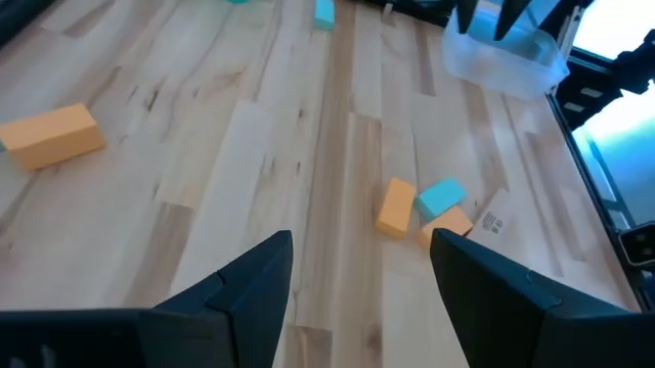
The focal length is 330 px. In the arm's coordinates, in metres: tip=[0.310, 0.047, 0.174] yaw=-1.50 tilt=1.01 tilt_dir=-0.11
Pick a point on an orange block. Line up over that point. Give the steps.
Orange block: at (46, 138)
Spot straight below the gripper: (278, 350)
Error right in the picture ≈ -0.202 m
Error up in the picture ≈ 0.134 m
Picture right, in the arm's axes = (cos(yaw), sin(yaw)) = (cos(-1.50), sin(-1.50)) = (0.071, -0.997)
Picture up, in the arm's axes = (-sin(yaw), cos(yaw)) = (0.997, 0.071)
Move = error right × picture right + error up × picture up = -0.202 × (0.071, -0.997) + 0.134 × (0.997, 0.071) = (0.119, 0.211) m
New position = tip + move = (0.310, 0.047) + (0.119, 0.211) = (0.429, 0.258) m
Length of the move = √(0.119² + 0.211²) = 0.242 m
Lined up already (within 0.02 m)? 0.242 ≥ 0.02, so no
